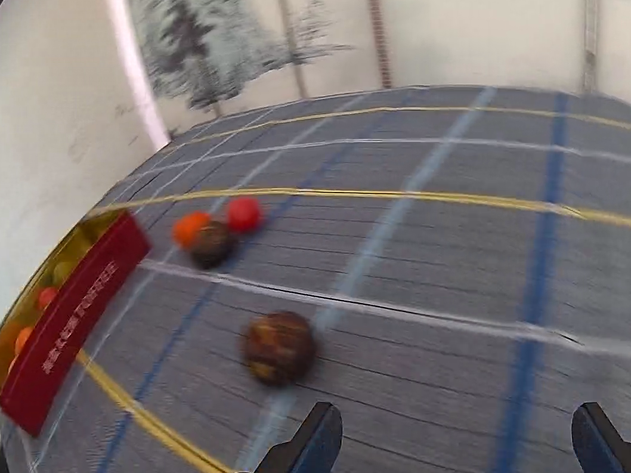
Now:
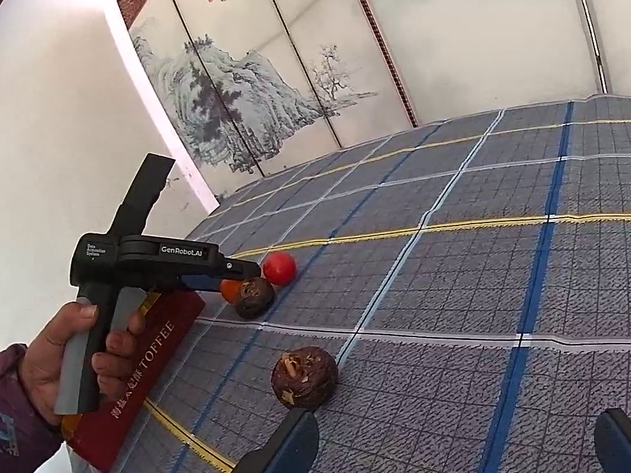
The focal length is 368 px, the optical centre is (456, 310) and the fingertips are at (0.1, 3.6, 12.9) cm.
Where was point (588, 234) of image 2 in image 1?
[589, 231]
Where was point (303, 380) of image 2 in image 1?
[279, 351]
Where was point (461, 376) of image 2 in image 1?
[464, 363]
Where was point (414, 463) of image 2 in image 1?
[416, 457]
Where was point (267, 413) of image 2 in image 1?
[228, 384]
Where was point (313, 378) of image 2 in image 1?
[293, 349]
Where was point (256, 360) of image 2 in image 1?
[213, 319]
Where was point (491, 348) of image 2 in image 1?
[495, 335]
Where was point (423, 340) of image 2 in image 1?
[416, 317]
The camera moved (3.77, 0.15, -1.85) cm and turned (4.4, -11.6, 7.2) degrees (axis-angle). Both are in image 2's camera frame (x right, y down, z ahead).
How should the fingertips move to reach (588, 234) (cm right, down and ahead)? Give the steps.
Match in image 1: (589, 231)
Lens distortion: small
Corrected for the turn = (589, 231) rotated by (-4.4, 11.6, -7.2) degrees = (667, 232)
Disparity in x = 667 − 588 = 79 px
Pixels from centre = 667 − 456 = 211 px
Depth = (focal length × move right − pixels from centre × move ahead) / disparity = (368 × 3.77 − 211 × (-1.85)) / 79 = (1387.36 − (-390.35)) / 79 = 1777.71 / 79 = 22.5 cm
Right of the camera ≈ 8.6 cm
Down from the camera ≈ -4.9 cm
From the fingertips = (right, down, depth) − fingertips = (8.6, -4.9, 22.5) − (0.1, 3.6, 12.9) = (8.5, -8.5, 9.6) cm
Between the fingers? no
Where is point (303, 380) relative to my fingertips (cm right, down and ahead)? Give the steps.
Match in image 1: (279, 351)
Lens distortion: large, but it mostly cancels out here
Corrected for the turn = (279, 351) rotated by (-4.4, 11.6, -7.2) degrees = (370, 392)
Disparity in x = 370 − 303 = 67 px
Pixels from centre = 370 − 456 = -86 px
Depth = (focal length × move right − pixels from centre × move ahead) / disparity = (368 × 3.77 − (-86) × (-1.85)) / 67 = (1387.36 − 159.1) / 67 = 1228.26 / 67 = 18.3 cm
Right of the camera ≈ -8.3 cm
Down from the camera ≈ 3.8 cm
From the fingertips = (right, down, depth) − fingertips = (-8.3, 3.8, 18.3) − (0.1, 3.6, 12.9) = (-8.4, 0.2, 5.4) cm
Between the fingers? no
